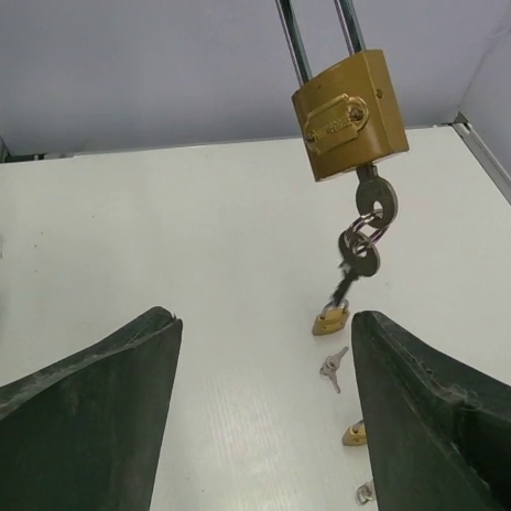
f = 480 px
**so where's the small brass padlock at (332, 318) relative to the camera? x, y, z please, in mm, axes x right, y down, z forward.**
[64, 60, 506]

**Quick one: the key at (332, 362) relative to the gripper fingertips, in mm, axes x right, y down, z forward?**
[66, 89, 354]

